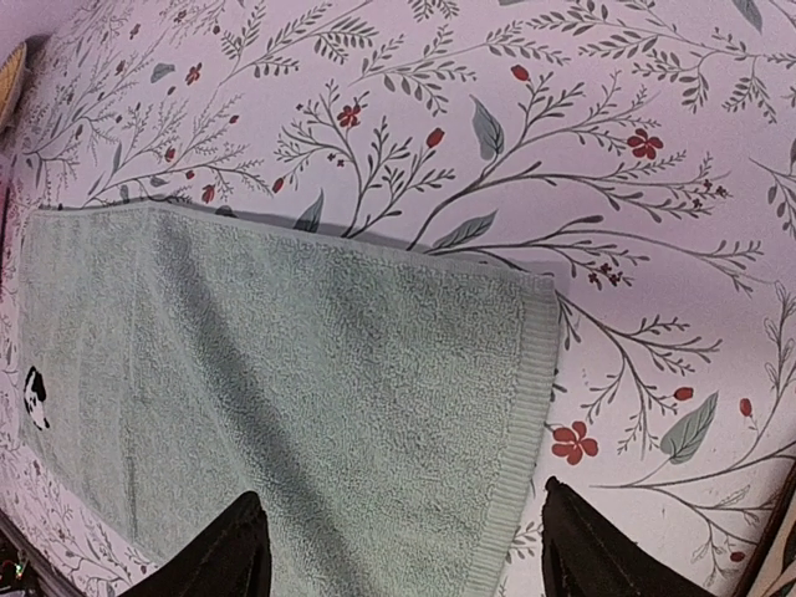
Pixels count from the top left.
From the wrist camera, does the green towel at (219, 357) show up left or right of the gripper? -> Left
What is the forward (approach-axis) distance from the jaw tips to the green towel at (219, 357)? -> 4.7 inches
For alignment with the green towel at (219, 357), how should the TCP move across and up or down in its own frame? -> 3.9 inches to the left, then 1.4 inches down
